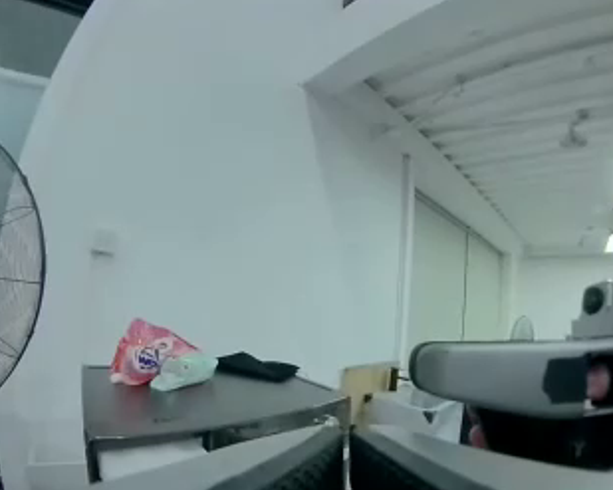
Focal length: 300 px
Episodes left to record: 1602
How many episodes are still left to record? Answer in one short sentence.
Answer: There are 1602 episodes left to record.
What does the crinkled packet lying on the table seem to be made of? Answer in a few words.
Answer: Thin, flexible plastic.
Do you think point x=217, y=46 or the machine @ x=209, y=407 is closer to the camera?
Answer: the machine @ x=209, y=407
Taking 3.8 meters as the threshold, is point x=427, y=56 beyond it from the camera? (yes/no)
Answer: no
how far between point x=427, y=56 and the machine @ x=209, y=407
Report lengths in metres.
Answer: 2.24 meters
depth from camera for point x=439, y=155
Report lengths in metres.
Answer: 2.79 meters
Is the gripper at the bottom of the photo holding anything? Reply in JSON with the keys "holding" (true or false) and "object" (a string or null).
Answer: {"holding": false, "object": null}
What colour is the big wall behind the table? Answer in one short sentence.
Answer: The wall is white.
